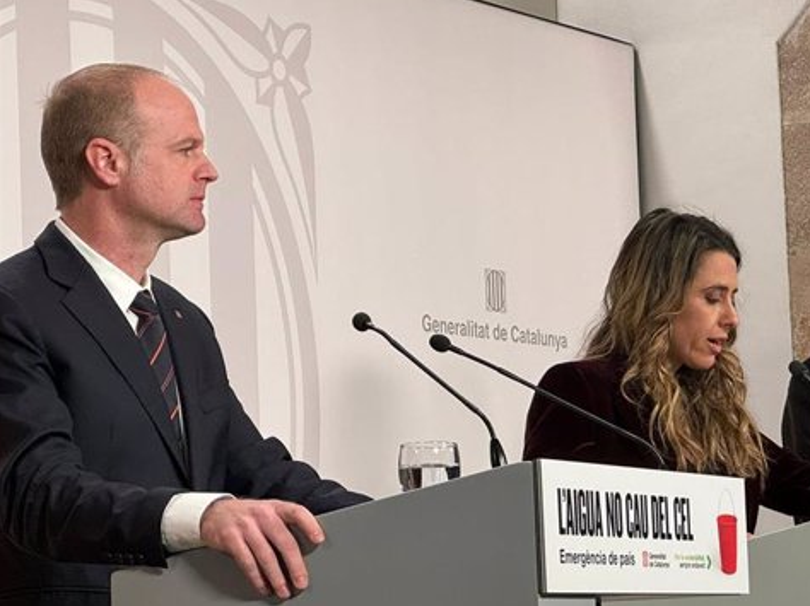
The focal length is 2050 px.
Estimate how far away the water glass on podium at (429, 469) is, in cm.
352.0
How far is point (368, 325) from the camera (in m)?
3.357
